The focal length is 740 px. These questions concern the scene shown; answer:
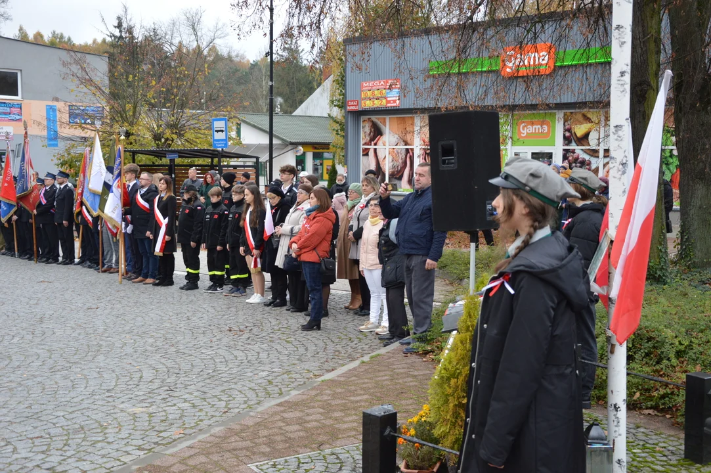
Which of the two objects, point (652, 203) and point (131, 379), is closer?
point (652, 203)

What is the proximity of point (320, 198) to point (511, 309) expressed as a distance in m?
6.87

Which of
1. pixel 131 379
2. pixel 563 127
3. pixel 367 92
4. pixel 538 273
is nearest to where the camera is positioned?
pixel 538 273

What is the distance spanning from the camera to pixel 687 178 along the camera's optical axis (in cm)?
1222

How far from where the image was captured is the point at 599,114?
13.2 m

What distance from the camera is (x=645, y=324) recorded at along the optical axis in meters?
6.75

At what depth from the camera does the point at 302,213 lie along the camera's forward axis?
10.6 metres

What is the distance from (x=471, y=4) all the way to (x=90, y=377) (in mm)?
6567

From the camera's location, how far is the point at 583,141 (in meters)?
24.1

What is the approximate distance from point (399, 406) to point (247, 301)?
18.9 ft

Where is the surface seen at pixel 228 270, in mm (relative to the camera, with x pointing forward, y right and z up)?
(13555, -2321, -619)

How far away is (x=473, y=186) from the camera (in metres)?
5.73

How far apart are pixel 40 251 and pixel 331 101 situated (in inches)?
952

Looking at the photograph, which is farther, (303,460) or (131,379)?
(131,379)

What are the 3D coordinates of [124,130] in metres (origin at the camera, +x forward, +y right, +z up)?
(25.73, -8.04, 3.69)

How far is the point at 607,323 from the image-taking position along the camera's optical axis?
4.21 meters

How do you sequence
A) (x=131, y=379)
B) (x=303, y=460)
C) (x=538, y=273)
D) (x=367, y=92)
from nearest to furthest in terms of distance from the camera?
(x=538, y=273) < (x=303, y=460) < (x=131, y=379) < (x=367, y=92)

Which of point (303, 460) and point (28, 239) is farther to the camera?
point (28, 239)

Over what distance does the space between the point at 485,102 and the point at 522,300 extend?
9.91 metres

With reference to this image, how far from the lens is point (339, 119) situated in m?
40.9

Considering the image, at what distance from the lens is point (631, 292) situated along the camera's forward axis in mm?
4012

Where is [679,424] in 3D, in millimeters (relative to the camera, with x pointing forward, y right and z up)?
(5879, 2572, -1489)

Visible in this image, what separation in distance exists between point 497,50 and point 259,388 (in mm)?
6573
